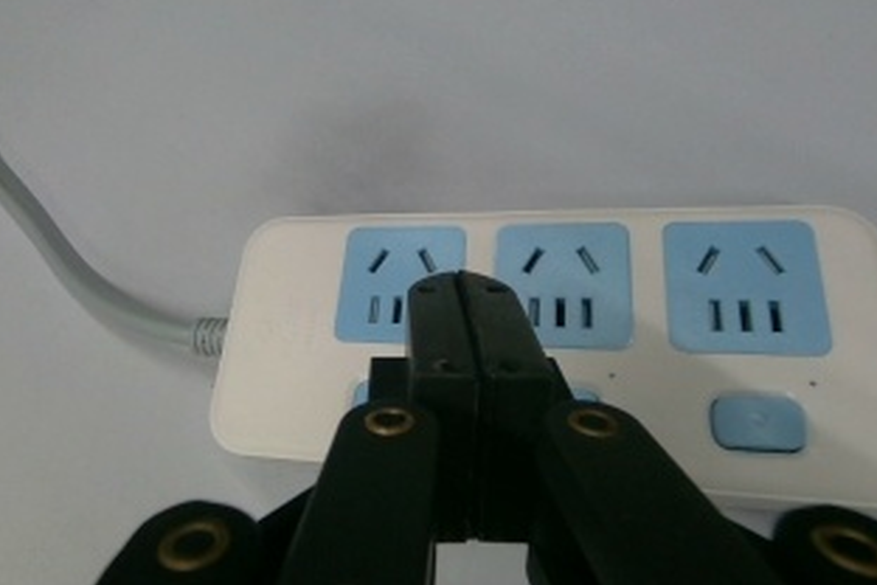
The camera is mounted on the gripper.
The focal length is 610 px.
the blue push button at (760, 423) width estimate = 0.012m.
